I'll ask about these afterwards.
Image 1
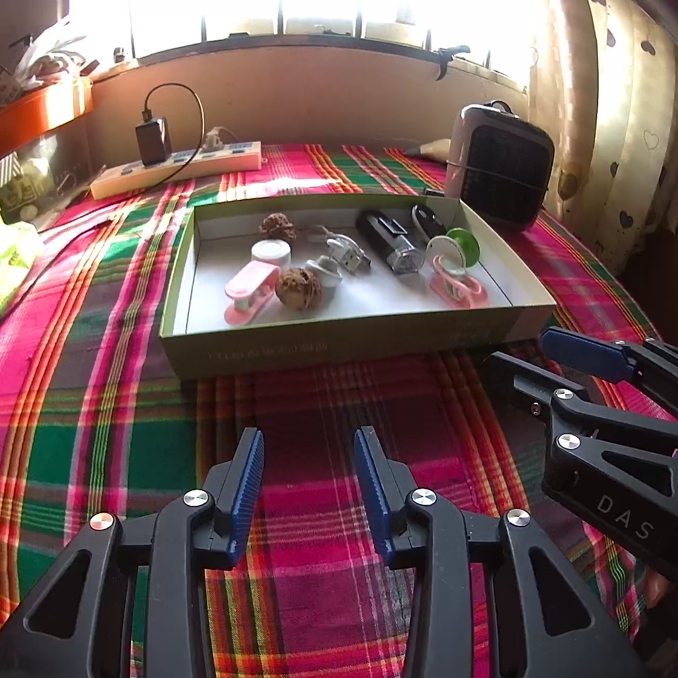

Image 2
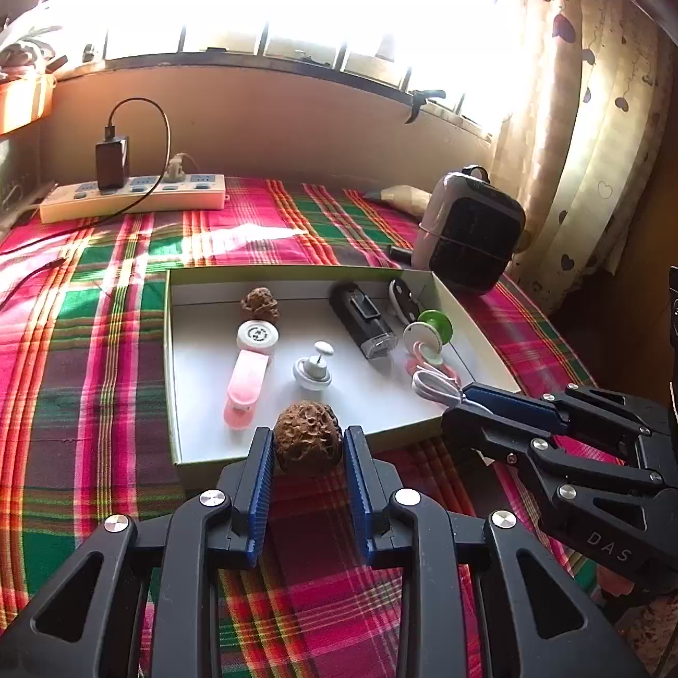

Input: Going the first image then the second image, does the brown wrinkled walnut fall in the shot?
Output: yes
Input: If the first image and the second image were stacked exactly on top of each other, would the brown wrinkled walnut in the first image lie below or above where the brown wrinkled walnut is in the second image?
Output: above
